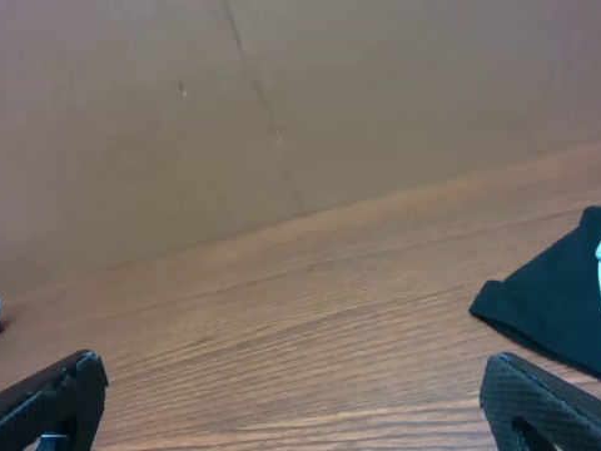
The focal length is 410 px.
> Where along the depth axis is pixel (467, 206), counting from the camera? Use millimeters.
516 millimeters
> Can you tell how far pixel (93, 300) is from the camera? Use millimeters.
630 millimeters
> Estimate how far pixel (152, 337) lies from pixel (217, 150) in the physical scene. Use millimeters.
281 millimeters
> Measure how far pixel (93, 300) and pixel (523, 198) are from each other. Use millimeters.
628 millimeters
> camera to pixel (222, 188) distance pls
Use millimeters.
637 millimeters
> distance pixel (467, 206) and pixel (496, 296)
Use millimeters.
192 millimeters
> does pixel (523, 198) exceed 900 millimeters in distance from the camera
nope
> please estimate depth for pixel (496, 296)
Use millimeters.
350 millimeters
